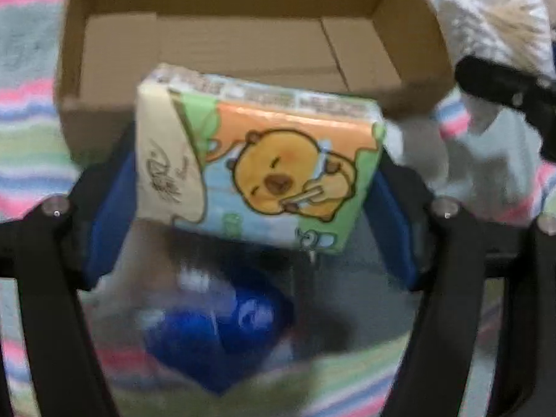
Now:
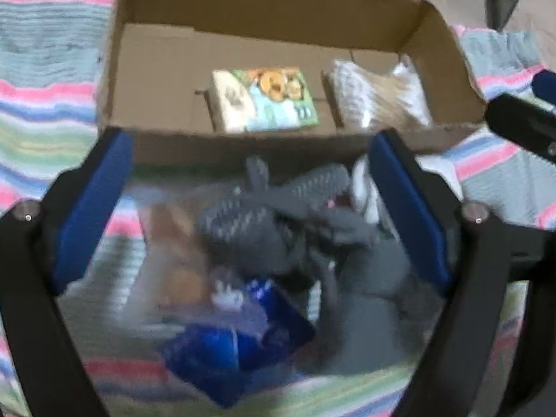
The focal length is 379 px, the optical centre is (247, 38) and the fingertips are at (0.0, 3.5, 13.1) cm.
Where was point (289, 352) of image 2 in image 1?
[276, 333]
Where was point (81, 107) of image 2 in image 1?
[50, 102]
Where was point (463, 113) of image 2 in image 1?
[439, 71]
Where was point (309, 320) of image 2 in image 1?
[291, 300]
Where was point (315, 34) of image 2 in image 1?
[280, 7]
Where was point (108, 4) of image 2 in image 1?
out of view
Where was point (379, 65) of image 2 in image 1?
[350, 32]
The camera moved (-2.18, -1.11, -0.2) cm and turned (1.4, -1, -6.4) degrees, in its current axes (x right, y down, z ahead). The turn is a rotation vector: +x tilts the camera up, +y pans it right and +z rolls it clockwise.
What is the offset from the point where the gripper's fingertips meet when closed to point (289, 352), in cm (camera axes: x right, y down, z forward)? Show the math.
Match in image 1: (276, 333)
Lens distortion: too large to triangulate
Depth ≈ 15.2 cm
Right of the camera ≈ 2.3 cm
Down from the camera ≈ 17.1 cm
Offset = (right, down, depth) - fingertips = (2.3, 17.1, 15.2) - (0.0, 3.5, 13.1) = (2.3, 13.6, 2.1) cm
Would the fingertips close on that exact spot? no
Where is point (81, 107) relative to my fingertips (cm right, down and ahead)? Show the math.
Match in image 1: (50, 102)
Lens distortion: too large to triangulate
Depth ≈ 22.3 cm
Right of the camera ≈ -10.6 cm
Down from the camera ≈ 4.4 cm
Offset = (right, down, depth) - fingertips = (-10.6, 4.4, 22.3) - (0.0, 3.5, 13.1) = (-10.6, 0.9, 9.2) cm
Would the fingertips close on that exact spot? no
